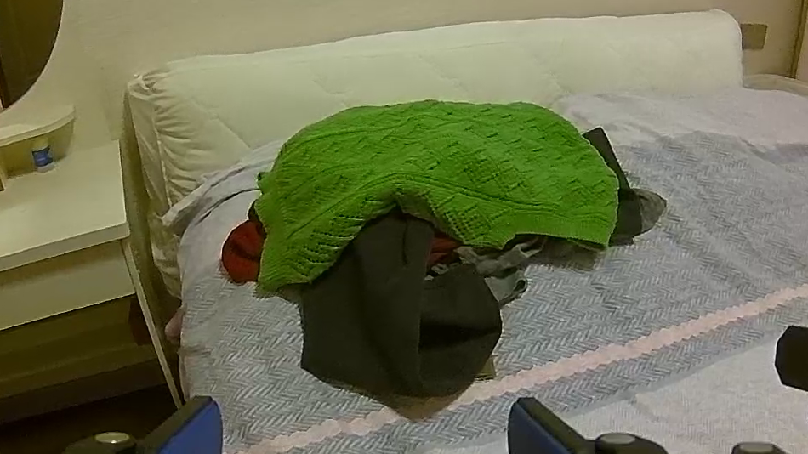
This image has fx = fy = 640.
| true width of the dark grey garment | 20.3 centimetres |
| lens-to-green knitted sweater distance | 72.9 centimetres |
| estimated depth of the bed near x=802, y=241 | 92.9 centimetres |
